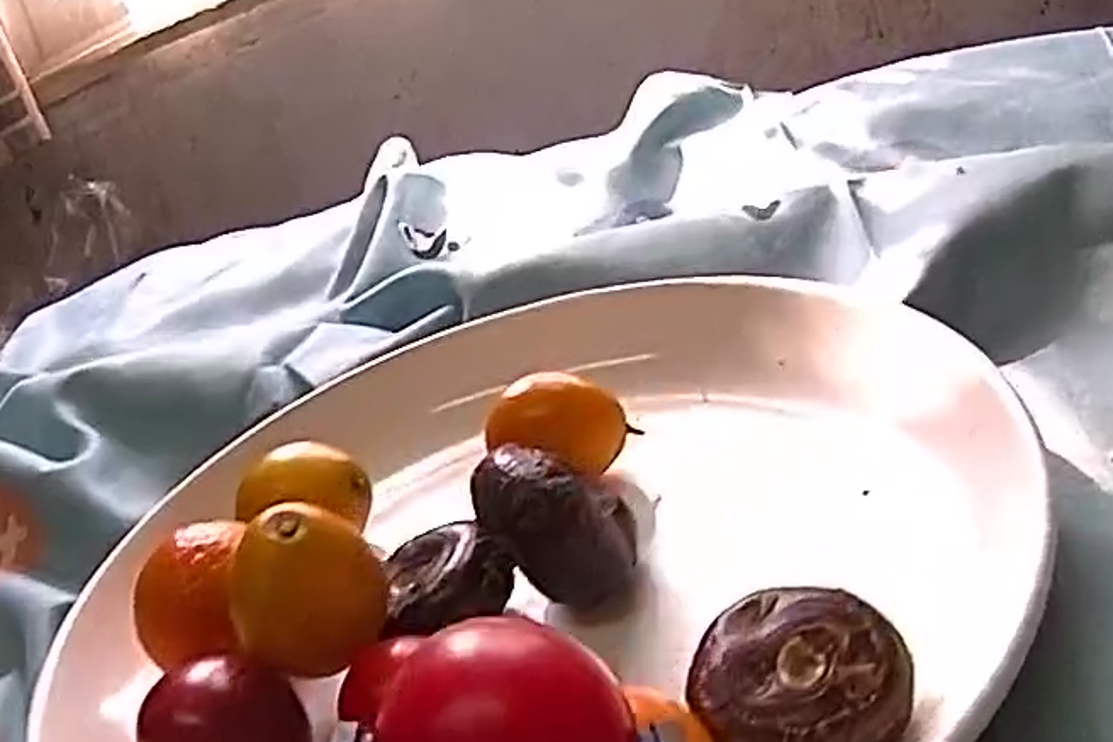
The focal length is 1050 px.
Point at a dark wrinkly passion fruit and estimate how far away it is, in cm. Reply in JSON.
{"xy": [570, 535], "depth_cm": 23.4}
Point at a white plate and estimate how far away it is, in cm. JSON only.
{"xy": [825, 435], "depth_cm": 28.1}
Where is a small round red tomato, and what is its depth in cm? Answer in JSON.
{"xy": [504, 734], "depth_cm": 10.9}
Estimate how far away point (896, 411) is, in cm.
26.5
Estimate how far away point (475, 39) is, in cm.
101.2
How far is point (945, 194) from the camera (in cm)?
32.4
